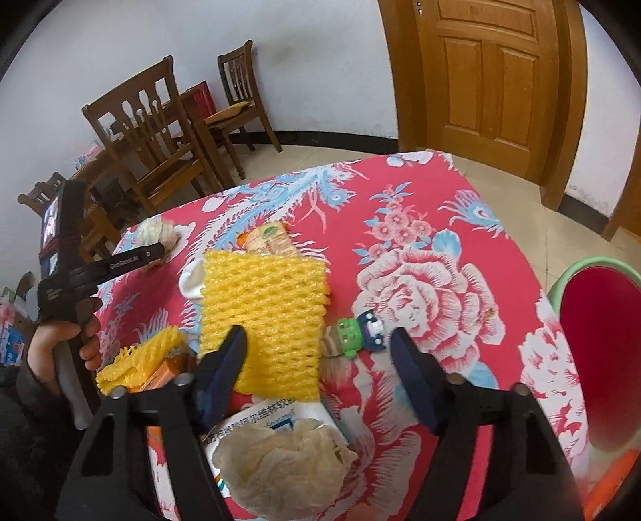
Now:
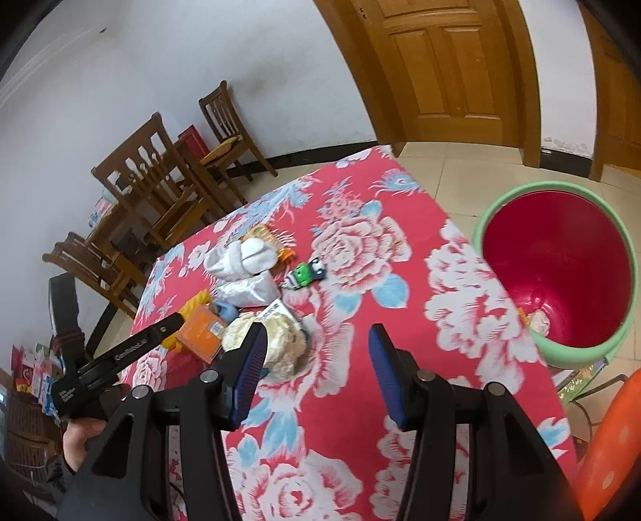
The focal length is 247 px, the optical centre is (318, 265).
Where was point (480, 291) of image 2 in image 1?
[565, 400]
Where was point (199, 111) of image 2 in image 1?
[216, 67]
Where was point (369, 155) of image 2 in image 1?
[431, 161]
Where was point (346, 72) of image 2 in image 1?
[385, 61]
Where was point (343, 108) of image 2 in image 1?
[370, 97]
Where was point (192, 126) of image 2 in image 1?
[205, 82]
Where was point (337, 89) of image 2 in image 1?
[369, 76]
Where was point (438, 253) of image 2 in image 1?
[533, 341]
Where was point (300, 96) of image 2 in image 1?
[327, 74]
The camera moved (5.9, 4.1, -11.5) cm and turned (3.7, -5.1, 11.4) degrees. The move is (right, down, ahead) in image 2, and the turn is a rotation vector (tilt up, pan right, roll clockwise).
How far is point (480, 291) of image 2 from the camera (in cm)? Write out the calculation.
Match in image 1: (565, 400)
Lens distortion: too large to triangulate
Estimated depth ≈ 17.7 cm
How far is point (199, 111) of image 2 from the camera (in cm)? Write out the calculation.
Match in image 1: (216, 67)
Lens distortion: too large to triangulate
Estimated depth ≈ 170.4 cm
